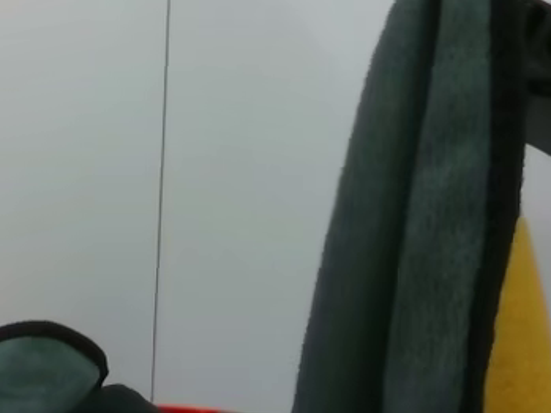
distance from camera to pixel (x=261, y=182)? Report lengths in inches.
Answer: 26.5
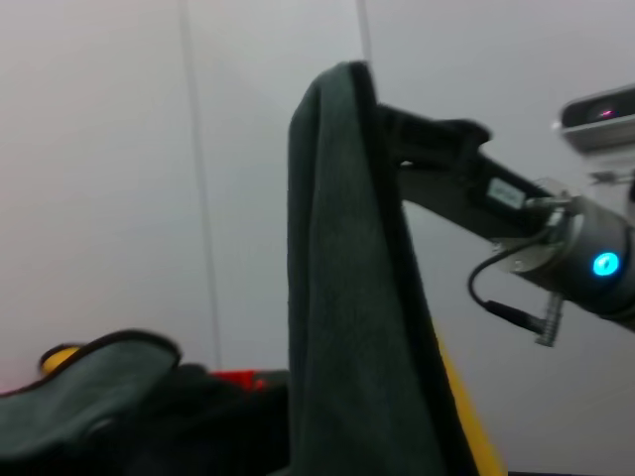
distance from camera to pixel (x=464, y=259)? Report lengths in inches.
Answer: 33.0
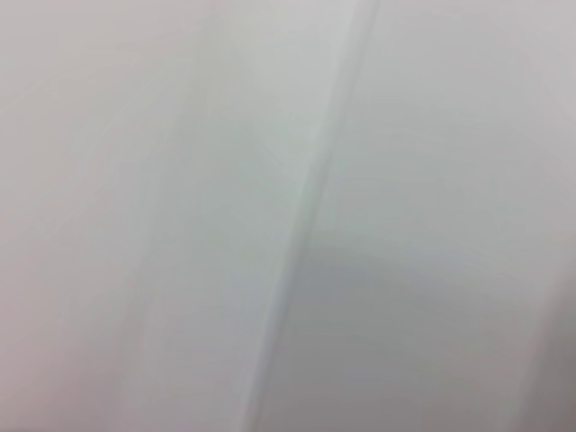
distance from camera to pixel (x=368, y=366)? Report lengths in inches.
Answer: 29.0
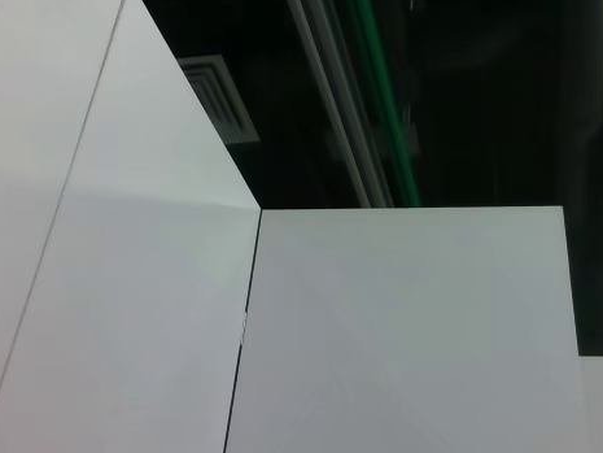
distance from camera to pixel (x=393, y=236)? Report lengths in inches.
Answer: 40.0
